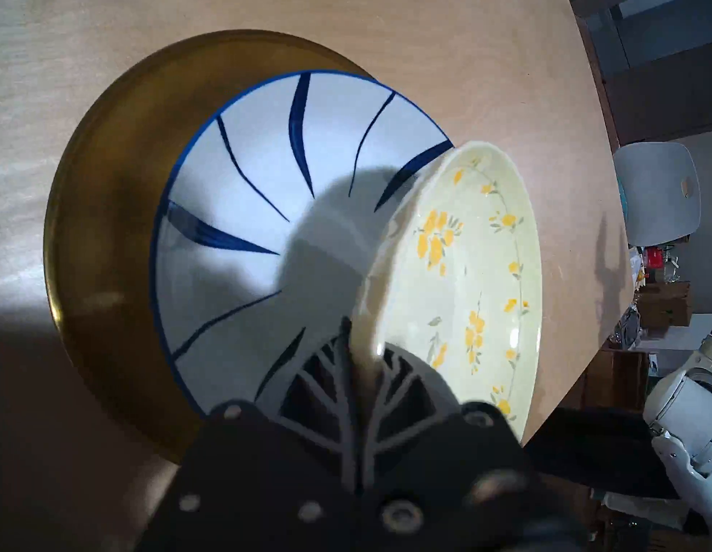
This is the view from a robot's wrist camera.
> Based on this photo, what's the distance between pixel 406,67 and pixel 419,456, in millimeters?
268 mm
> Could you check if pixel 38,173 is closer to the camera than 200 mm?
yes
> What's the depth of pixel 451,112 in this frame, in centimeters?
27.9 cm
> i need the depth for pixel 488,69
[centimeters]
31.8 cm
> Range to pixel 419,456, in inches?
2.5 in
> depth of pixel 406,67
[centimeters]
24.9 cm
